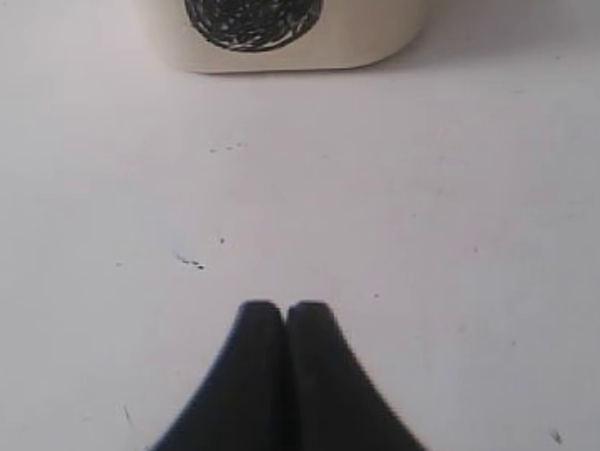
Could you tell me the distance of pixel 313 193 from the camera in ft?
1.171

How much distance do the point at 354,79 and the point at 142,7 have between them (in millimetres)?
115

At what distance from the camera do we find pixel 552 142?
0.367 metres

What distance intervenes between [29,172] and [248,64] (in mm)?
121

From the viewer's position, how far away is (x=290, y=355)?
10.0 centimetres

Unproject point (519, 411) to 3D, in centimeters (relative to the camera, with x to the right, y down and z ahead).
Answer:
(7.0, 5.9, 27.3)

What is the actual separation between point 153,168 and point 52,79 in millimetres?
107

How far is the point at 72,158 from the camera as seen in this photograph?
39.0 cm

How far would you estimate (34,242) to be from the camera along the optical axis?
1.150 ft

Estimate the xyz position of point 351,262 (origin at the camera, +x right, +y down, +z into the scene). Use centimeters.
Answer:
(2.0, 1.4, 32.5)

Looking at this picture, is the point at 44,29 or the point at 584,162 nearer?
the point at 584,162

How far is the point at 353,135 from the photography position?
38.3 centimetres

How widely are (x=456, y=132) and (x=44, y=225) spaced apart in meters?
0.190

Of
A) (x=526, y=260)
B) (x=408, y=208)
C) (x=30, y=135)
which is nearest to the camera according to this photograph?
(x=526, y=260)

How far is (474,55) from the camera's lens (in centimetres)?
42.1

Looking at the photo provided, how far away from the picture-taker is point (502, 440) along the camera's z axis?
0.874 feet

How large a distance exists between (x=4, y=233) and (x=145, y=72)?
0.128m

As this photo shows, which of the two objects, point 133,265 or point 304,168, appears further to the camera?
point 304,168

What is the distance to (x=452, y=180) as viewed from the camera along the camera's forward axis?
35.5cm

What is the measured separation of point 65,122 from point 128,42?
75 millimetres

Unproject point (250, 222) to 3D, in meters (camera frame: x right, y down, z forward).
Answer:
(-0.021, -0.001, 0.348)

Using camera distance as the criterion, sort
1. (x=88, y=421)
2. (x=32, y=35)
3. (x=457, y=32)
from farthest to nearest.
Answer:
(x=32, y=35), (x=457, y=32), (x=88, y=421)

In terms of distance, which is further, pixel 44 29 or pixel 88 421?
pixel 44 29
